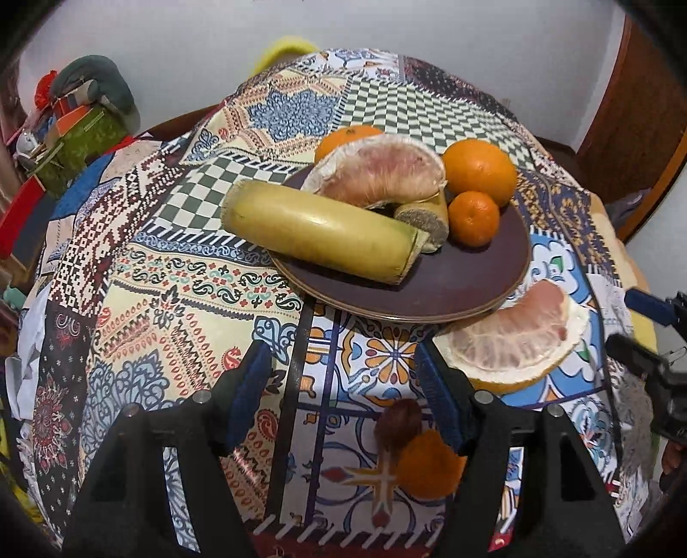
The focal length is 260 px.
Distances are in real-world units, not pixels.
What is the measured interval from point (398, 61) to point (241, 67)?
97.6cm

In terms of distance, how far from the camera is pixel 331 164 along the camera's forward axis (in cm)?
15.1

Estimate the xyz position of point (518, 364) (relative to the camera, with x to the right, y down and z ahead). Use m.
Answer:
(0.089, 0.045, 0.108)

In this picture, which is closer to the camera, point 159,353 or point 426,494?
point 426,494

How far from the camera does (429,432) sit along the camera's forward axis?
0.325 feet

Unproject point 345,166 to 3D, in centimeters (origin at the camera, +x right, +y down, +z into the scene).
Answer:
(0.0, -6.6, 14.9)

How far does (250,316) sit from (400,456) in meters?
0.108

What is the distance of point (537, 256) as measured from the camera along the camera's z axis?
0.535ft

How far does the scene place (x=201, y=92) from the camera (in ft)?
3.129

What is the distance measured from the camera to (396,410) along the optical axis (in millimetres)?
109

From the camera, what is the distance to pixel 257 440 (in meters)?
0.105

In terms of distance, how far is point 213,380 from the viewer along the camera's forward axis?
0.393ft

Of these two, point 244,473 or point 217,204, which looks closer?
point 244,473

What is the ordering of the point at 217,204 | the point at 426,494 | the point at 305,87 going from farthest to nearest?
the point at 305,87 > the point at 217,204 > the point at 426,494

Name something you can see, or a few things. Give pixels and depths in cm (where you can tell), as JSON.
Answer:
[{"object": "long yellow fruit", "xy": [318, 227], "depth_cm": 13.0}, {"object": "wooden door", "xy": [644, 128]}, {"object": "small brown fruit", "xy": [399, 423], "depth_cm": 10.5}, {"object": "small mandarin", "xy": [473, 218], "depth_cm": 14.9}, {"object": "patchwork cloth", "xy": [172, 266], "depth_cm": 15.3}, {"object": "pomelo wedge", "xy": [382, 169], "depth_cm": 14.6}]

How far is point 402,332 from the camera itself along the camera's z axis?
142 millimetres

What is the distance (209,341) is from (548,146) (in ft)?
7.639

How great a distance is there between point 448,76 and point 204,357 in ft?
1.961
